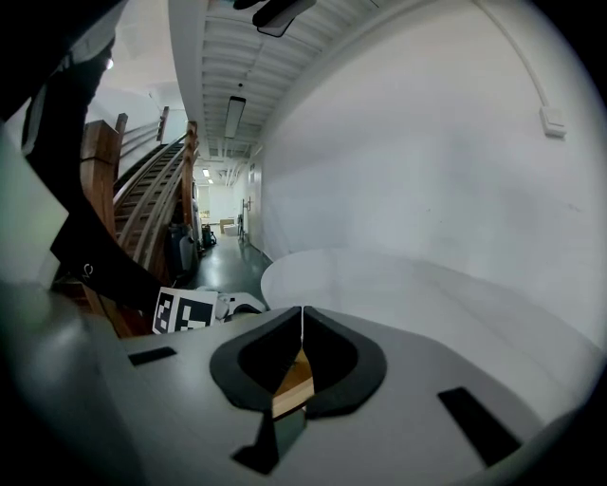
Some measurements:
### Out of the point at (234, 179) and the point at (250, 279), which is closer in?
point at (250, 279)

### Depth of the point at (188, 219) from the viewer? Give it in m. No need to be exact. Leave out the unit.
1.9

### I'd like the distance from the camera to the point at (315, 232). Give it in m. No need to be exact. Leave out the unit.
1.1

### From this vantage point, how far off is the point at (388, 153)? Give it in m. No need to be exact. Leave out the unit.
0.6

### How far are the point at (315, 232) and the point at (250, 279) from each other? Give it in m. No need to be exact. Leave out the unit.
1.1

